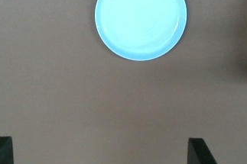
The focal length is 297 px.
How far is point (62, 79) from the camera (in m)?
0.643
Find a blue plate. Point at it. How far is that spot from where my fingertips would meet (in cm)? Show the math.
Where the fingertips would meet: pixel (100, 154), depth ≈ 16.4 cm
Blue plate: pixel (140, 14), depth ≈ 61.0 cm
Ahead = object depth - fingertip depth = 61.0 - 16.4 = 44.6 cm
Right of the fingertips ≈ 5.5 cm
Down from the fingertips ≈ -12.0 cm
Straight-line distance = √(ahead² + right² + down²) = √(44.6² + 5.5² + (-12.0)²) = 46.5 cm
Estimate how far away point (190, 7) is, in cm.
61.5
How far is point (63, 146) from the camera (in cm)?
66.7
